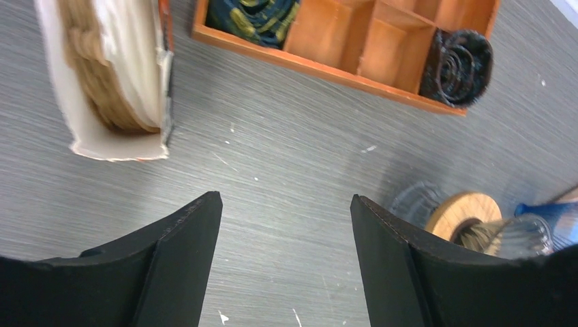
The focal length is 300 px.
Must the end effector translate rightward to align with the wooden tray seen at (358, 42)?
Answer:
yes
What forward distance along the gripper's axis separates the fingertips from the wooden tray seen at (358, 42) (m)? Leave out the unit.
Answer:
0.234
